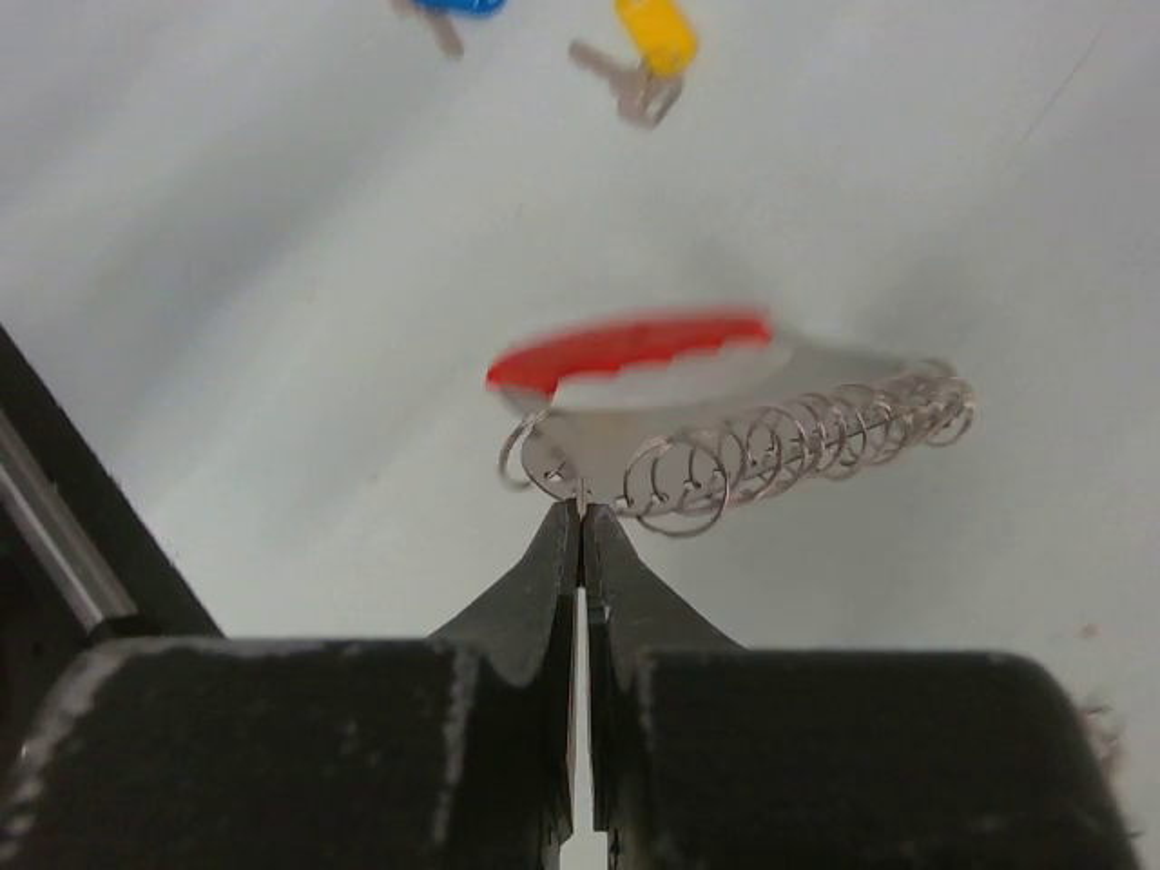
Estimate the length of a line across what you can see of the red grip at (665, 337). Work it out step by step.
Real span ≈ 11.1 cm
Edge pixels: (487, 381), (766, 313)
Span in the image = √((766 − 487)² + (381 − 313)²) = 287 px
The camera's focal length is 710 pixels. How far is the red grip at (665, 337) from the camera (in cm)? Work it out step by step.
Distance from the camera = focal length × real span / span in the image = 710 × 11.1 / 287 = 27.5 cm
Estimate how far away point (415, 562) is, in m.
0.283
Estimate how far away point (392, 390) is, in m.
0.293
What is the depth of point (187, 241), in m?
0.323
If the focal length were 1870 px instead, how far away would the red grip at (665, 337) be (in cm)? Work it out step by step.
Distance from the camera = focal length × real span / span in the image = 1870 × 11.1 / 287 = 72.3 cm
